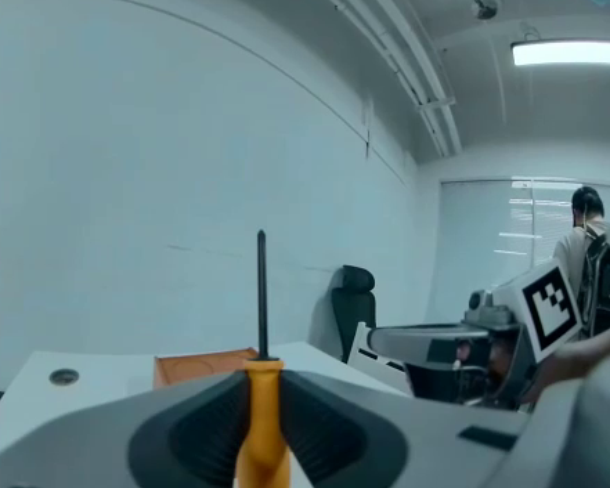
Q: Which object, the screwdriver at (263, 441) or the surface at (421, 263), has more distance to the camera?
(A) the surface at (421, 263) (B) the screwdriver at (263, 441)
A: (A)
Q: From the camera, how far is the surface at (360, 333)?
(A) 90.2 cm (B) 181.3 cm
A: (A)
Q: Tell me if the surface at (335, 107) is beyond 240 cm from the camera.
(A) No (B) Yes
A: (A)
Q: What's the range from the camera to the surface at (280, 306)?
(A) 104.1 cm (B) 47.6 cm (C) 227.8 cm
A: (A)
Q: From the camera's viewpoint, is the surface at (176, 326) closer in than the surface at (69, 245)?
(A) Yes (B) No
A: (B)
Q: How far from the camera would you say the surface at (436, 253) is?
(A) 249.3 cm (B) 162.9 cm
A: (A)
